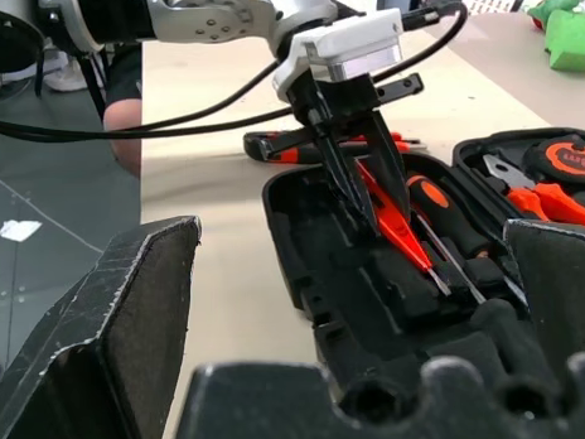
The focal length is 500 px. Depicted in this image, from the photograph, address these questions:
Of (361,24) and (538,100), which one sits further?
(538,100)

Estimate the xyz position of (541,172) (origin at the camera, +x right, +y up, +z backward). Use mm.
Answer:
(183, 35, -354)

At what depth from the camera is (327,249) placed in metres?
0.309

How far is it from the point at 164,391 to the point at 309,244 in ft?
0.780

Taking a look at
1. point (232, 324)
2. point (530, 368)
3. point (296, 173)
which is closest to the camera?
point (530, 368)

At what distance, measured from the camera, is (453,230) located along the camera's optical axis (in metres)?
0.308

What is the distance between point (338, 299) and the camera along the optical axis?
0.276 meters

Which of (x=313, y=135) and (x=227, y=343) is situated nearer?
(x=227, y=343)

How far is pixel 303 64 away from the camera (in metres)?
0.291

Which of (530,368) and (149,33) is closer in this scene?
(530,368)

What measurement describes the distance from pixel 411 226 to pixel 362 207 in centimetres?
3.5

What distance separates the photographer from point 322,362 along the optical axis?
0.827 feet

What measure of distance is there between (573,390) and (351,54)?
226 mm

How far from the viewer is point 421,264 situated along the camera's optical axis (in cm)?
28.2

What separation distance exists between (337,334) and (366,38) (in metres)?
0.148

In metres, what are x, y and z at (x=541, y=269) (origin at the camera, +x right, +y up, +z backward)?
(0.044, -0.009, -0.086)

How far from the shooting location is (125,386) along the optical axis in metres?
0.064

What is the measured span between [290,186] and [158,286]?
0.265 metres

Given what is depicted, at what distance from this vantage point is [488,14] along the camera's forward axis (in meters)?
0.767

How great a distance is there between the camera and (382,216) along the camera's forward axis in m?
0.310

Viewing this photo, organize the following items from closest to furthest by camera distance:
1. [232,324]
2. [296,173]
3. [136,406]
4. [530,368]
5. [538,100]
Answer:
[136,406], [530,368], [232,324], [296,173], [538,100]

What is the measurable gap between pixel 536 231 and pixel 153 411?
70 mm

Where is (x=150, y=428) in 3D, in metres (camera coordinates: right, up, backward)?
(-0.020, -0.030, -0.071)
